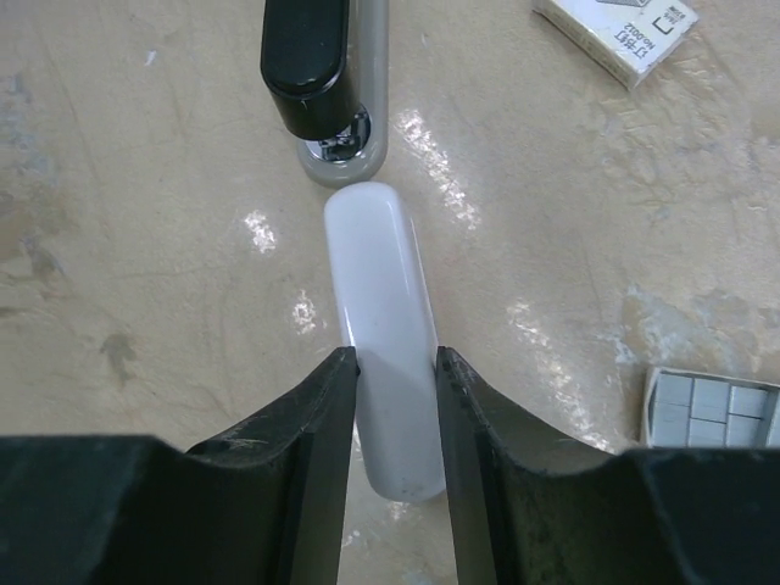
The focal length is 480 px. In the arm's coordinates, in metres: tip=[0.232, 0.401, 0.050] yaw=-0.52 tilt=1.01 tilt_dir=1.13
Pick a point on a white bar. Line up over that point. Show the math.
White bar: pixel (377, 267)
Where the gripper would land: (395, 357)
Gap right in the picture ≈ -0.006 m
Gap up in the picture ≈ 0.028 m
Picture right, in the arm's axes = (cos(yaw), sin(yaw)) = (cos(-0.52), sin(-0.52)) = (0.868, -0.497)
Picture up, in the arm's axes = (-sin(yaw), cos(yaw)) = (0.497, 0.868)
Move = gap right × picture right + gap up × picture up = -0.006 × (0.868, -0.497) + 0.028 × (0.497, 0.868) = (0.009, 0.027) m
Target = tip + move = (0.232, 0.401) + (0.009, 0.027) = (0.241, 0.428) m
Length of the move = √(0.009² + 0.027²) = 0.028 m
Already lined up (within 0.02 m)? 0.028 ≥ 0.02, so no
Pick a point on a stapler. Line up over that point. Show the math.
Stapler: pixel (322, 61)
Where the gripper would land: (395, 357)
Gap right in the picture ≈ -0.019 m
Gap up in the picture ≈ 0.086 m
Picture right, in the arm's axes = (cos(yaw), sin(yaw)) = (cos(-0.52), sin(-0.52)) = (0.868, -0.497)
Picture up, in the arm's axes = (-sin(yaw), cos(yaw)) = (0.497, 0.868)
Move = gap right × picture right + gap up × picture up = -0.019 × (0.868, -0.497) + 0.086 × (0.497, 0.868) = (0.026, 0.084) m
Target = tip + move = (0.232, 0.401) + (0.026, 0.084) = (0.258, 0.485) m
Length of the move = √(0.026² + 0.084²) = 0.088 m
Already lined up (within 0.02 m)? 0.088 ≥ 0.02, so no
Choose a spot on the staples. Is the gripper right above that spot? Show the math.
Staples: pixel (711, 408)
Where the gripper would land: (395, 357)
Gap right in the picture ≈ 0.109 m
Gap up in the picture ≈ -0.019 m
Picture right, in the arm's axes = (cos(yaw), sin(yaw)) = (cos(-0.52), sin(-0.52)) = (0.868, -0.497)
Picture up, in the arm's axes = (-sin(yaw), cos(yaw)) = (0.497, 0.868)
Move = gap right × picture right + gap up × picture up = 0.109 × (0.868, -0.497) + (-0.019) × (0.497, 0.868) = (0.085, -0.071) m
Target = tip + move = (0.232, 0.401) + (0.085, -0.071) = (0.317, 0.330) m
Length of the move = √(0.085² + (-0.071)²) = 0.111 m
Lined up (within 0.02 m)? 0.111 ≥ 0.02, so no
